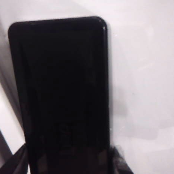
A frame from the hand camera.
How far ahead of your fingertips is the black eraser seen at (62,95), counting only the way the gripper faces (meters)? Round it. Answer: About 0.02 meters.
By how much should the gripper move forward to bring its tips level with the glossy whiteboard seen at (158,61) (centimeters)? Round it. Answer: 3 centimeters along the approach axis.
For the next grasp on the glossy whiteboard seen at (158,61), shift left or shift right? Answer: Should be right.
